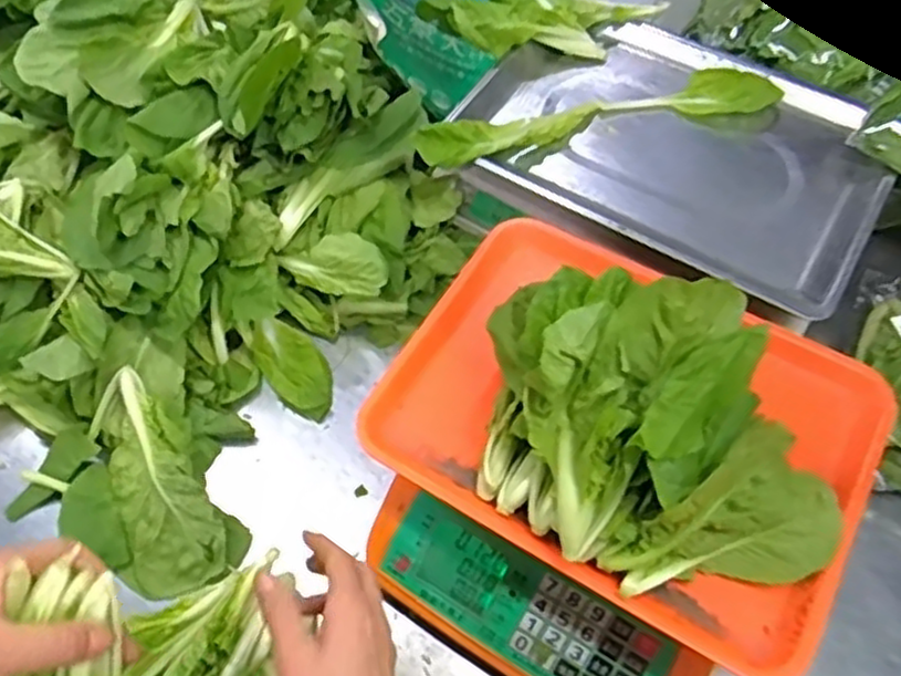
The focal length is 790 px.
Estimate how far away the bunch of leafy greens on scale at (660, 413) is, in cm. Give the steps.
Endpoints: (476, 490), (833, 490)
True size: about 21.1 cm
Size in the image = 833 - 476 = 357 px
Depth = focal length * true size / size in the image = 790 * 21.1 / 357 = 46.7 cm
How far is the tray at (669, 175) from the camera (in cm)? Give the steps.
Endpoints: (485, 73), (873, 232)
True size: about 35.9 cm
Size in the image = sqrt((873 - 485)^2 + (232 - 73)^2) = 419 px
Depth = focal length * true size / size in the image = 790 * 35.9 / 419 = 67.7 cm
